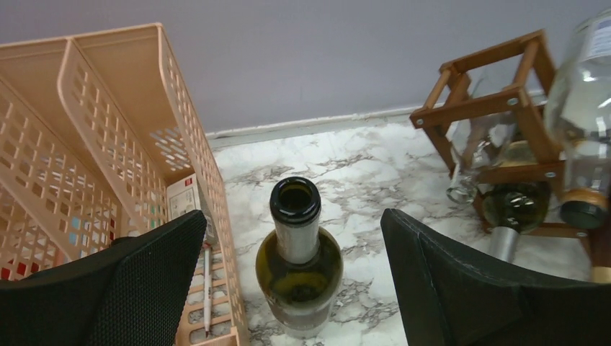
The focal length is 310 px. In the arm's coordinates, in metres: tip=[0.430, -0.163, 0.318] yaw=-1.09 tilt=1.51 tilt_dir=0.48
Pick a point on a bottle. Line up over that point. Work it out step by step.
Bottle: at (300, 262)
Spot straight below the gripper: (296, 282)
Error right in the image: about 0.003 m
Error up in the image: about 0.008 m
Image right, in the arm's axes = (cos(yaw), sin(yaw)) = (cos(-1.09), sin(-1.09)) = (0.462, -0.887)
Image up, in the arm's axes = (-sin(yaw), cos(yaw)) = (0.887, 0.462)
Move = error right * image right + error up * image up = 0.003 * (0.462, -0.887) + 0.008 * (0.887, 0.462) = (0.008, 0.001) m
Goal = tip + move = (0.430, -0.163) + (0.008, 0.001) = (0.438, -0.162) m
Distance to move = sqrt(0.008^2 + 0.001^2) = 0.008 m
Lined up before the move (within 0.02 m)? 0.008 < 0.02, so yes
